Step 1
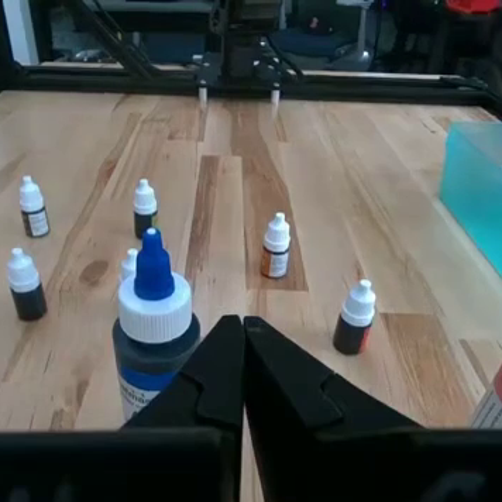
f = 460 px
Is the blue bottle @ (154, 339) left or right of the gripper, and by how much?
left 1.1 inches
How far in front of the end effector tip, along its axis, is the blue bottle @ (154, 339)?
~2.0 inches
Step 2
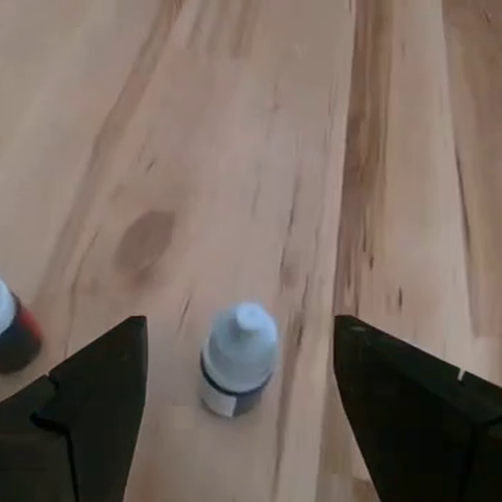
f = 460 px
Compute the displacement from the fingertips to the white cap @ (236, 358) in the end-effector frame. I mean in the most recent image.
left 0.1 inches; down 0.1 inches; back 0.3 inches
